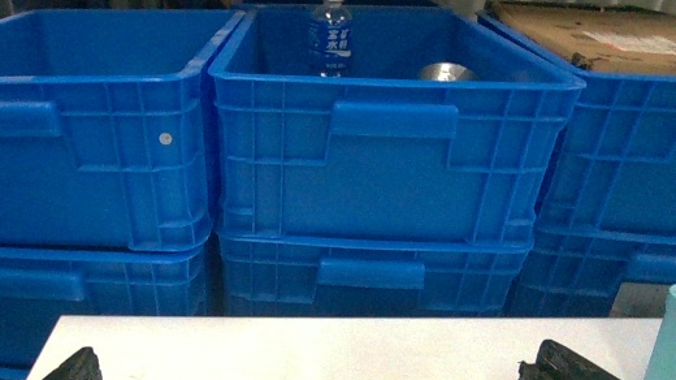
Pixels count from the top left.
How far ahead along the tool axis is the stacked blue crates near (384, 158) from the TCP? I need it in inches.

14.2in forward.

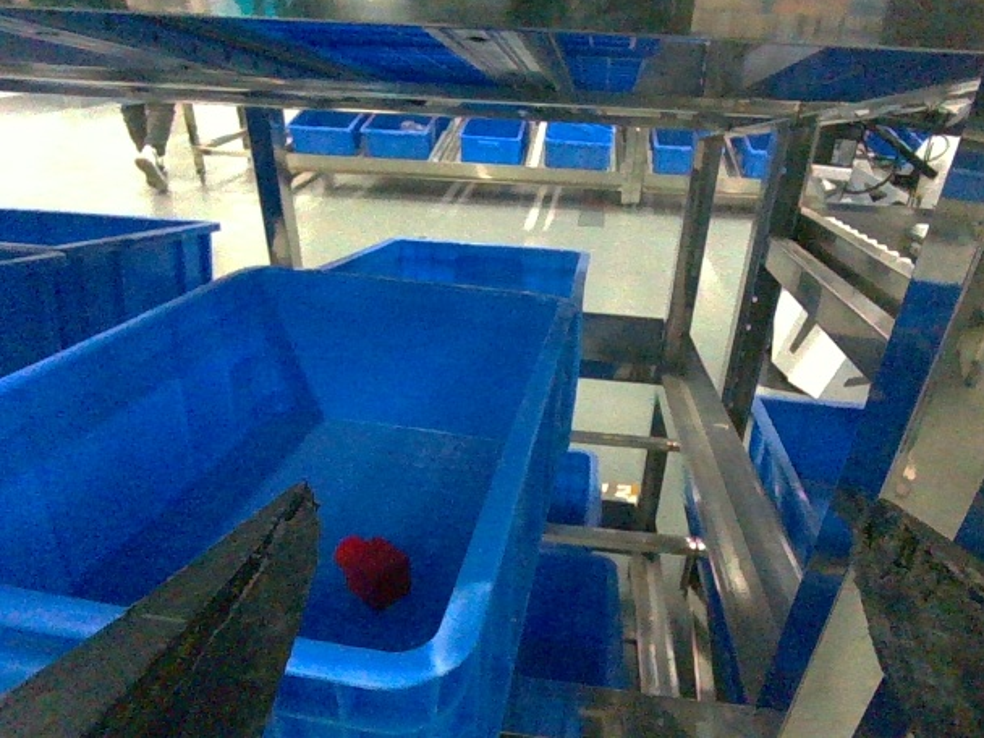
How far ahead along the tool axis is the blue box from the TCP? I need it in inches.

8.9in forward.

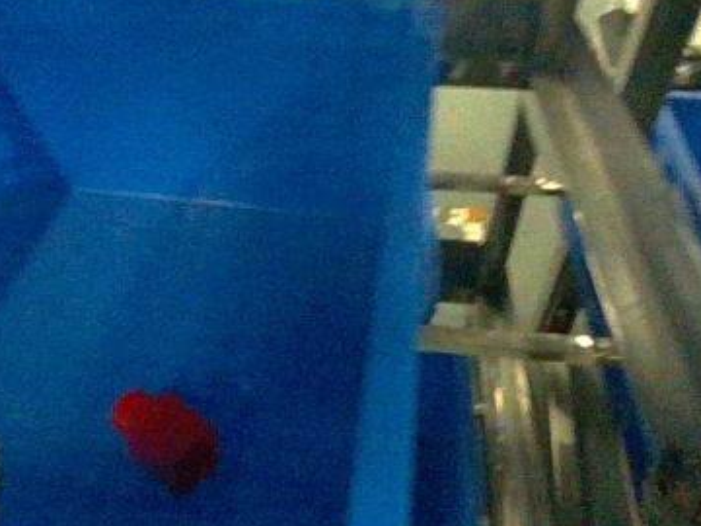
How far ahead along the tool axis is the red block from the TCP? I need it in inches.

8.8in forward.

